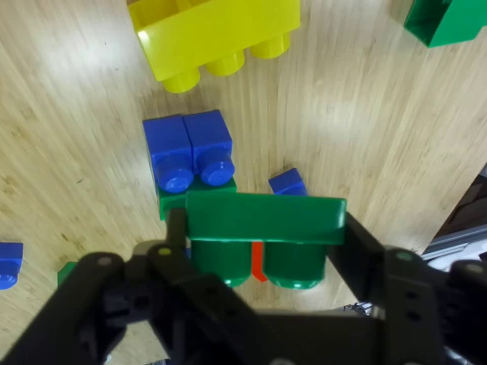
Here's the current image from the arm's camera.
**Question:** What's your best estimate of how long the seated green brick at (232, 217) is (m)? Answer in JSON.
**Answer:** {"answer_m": 0.062}

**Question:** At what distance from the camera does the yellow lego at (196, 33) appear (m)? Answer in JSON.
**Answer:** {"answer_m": 0.213}

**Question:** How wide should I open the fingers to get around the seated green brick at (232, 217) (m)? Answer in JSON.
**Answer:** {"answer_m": 0.018}

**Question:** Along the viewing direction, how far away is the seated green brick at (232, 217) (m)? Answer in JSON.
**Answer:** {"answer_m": 0.142}

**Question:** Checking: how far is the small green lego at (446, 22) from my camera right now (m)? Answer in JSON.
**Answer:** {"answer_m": 0.252}

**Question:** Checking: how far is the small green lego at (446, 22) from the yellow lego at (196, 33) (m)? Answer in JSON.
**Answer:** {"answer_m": 0.175}

